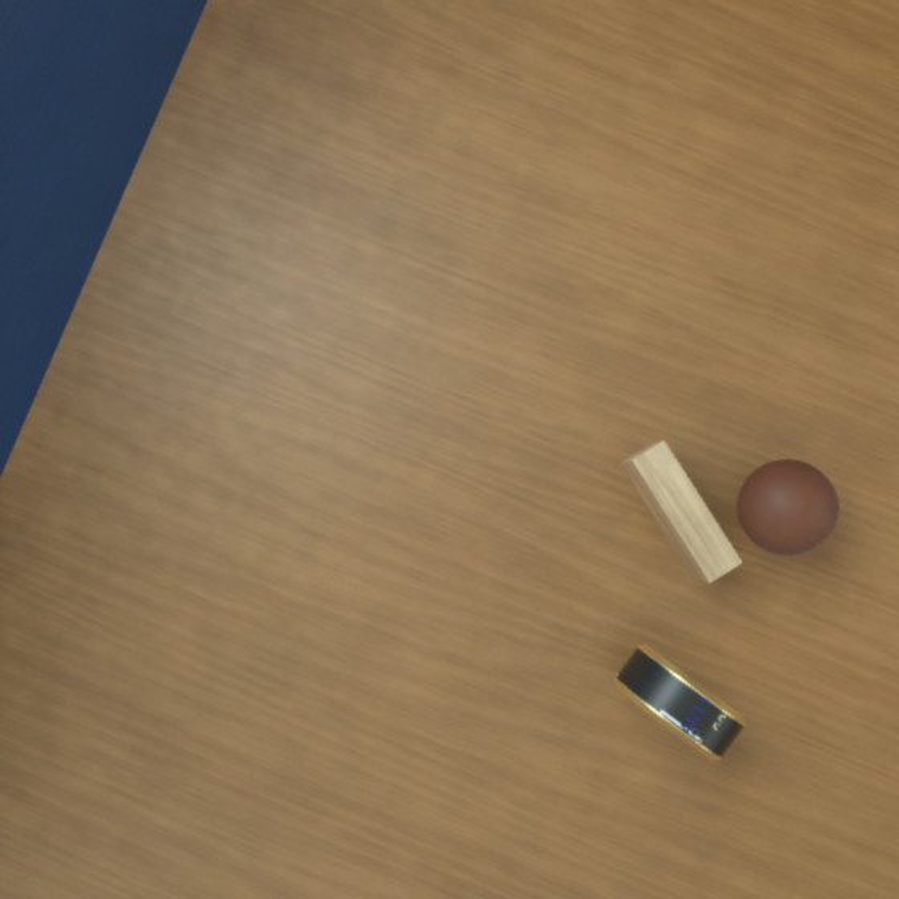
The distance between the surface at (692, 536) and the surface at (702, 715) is 11.6 cm.
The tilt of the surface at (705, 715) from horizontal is 9 degrees.
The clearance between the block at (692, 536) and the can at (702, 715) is 5.8 cm.
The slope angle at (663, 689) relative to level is 32 degrees.
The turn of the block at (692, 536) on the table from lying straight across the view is 58 degrees.
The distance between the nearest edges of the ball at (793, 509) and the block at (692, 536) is 1.7 cm.
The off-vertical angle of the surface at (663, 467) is 90 degrees.
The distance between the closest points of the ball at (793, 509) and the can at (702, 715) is 10.0 cm.
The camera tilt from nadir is 3 degrees.
